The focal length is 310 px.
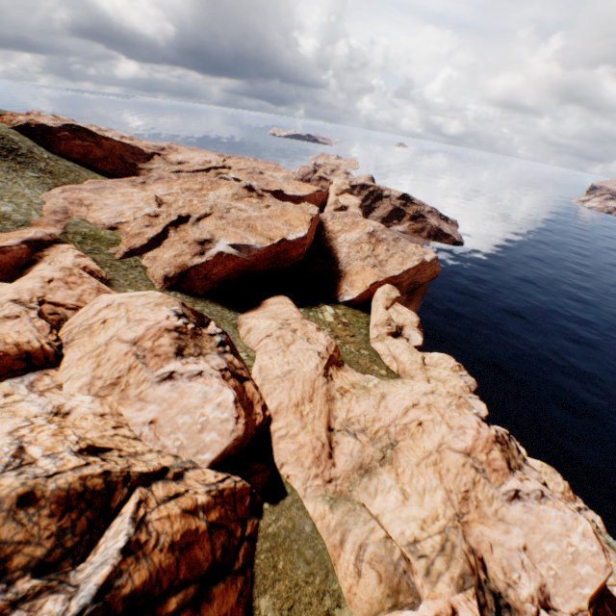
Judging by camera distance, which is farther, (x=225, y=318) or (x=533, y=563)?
(x=225, y=318)

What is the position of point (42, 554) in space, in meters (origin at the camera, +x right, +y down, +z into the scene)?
(-8.80, 8.20, 10.23)

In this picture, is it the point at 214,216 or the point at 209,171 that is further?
the point at 209,171

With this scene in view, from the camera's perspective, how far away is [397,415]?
2530cm

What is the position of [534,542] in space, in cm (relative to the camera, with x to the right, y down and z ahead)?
(1490, 1541, 2025)

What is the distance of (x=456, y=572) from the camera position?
57.5 ft

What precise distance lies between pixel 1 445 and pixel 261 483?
13546 millimetres

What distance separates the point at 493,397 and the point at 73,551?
4380cm

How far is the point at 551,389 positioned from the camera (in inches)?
1700

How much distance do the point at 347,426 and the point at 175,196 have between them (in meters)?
50.7

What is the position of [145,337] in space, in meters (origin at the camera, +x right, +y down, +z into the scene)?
(-11.54, 2.09, 21.91)

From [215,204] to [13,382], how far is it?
37090mm

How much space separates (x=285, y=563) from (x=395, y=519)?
7706mm

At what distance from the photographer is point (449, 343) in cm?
4856

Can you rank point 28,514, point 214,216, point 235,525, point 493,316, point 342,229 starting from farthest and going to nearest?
1. point 342,229
2. point 493,316
3. point 214,216
4. point 235,525
5. point 28,514

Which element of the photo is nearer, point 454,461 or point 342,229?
point 454,461

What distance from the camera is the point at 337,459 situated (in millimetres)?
23297

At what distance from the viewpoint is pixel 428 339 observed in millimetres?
48656

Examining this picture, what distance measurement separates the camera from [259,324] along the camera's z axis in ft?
109

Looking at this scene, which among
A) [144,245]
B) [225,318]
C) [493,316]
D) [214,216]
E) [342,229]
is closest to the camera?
[225,318]

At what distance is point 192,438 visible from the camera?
19.0 metres

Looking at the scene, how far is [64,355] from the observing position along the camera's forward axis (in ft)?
71.3

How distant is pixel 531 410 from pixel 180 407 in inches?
1662
